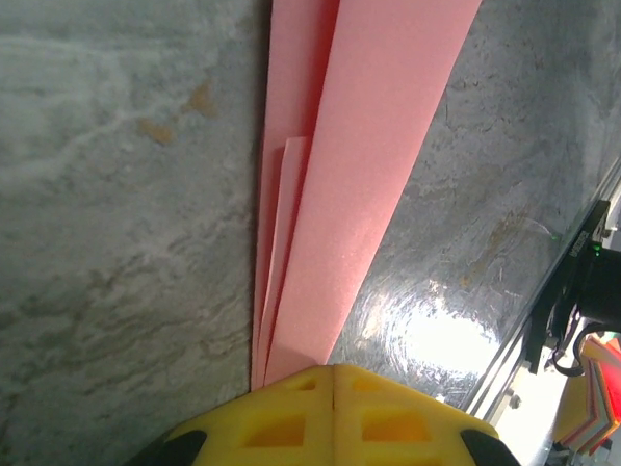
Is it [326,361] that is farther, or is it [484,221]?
[484,221]

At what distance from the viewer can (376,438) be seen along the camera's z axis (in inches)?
2.80

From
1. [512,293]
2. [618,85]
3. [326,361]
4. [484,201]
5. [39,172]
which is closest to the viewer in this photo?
[39,172]

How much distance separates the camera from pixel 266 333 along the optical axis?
0.248ft

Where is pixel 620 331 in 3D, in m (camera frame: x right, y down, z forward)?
(0.250, 0.079, 0.317)

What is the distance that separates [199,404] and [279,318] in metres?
0.020

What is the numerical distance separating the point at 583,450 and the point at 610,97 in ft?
2.195

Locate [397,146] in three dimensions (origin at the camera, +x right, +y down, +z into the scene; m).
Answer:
(0.018, -0.018, 0.085)

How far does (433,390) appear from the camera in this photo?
0.158 m

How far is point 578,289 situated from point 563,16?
23.4 cm

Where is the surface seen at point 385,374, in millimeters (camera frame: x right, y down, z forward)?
(22, 43, 121)

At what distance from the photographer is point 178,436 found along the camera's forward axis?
6.3cm

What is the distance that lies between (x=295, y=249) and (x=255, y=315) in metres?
0.014

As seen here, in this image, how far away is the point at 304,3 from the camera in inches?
2.44

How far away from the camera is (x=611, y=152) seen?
1.215 ft

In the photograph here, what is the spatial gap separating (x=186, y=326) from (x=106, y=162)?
2.7 centimetres

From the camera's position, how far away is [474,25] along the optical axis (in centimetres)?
10.8

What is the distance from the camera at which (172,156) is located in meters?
0.054

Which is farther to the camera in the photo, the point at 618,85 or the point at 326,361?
the point at 618,85

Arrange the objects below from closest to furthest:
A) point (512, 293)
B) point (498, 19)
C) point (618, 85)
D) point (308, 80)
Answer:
point (308, 80)
point (498, 19)
point (512, 293)
point (618, 85)

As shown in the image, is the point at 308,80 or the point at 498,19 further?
the point at 498,19

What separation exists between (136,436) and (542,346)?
1.002 feet

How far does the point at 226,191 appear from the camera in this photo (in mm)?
62
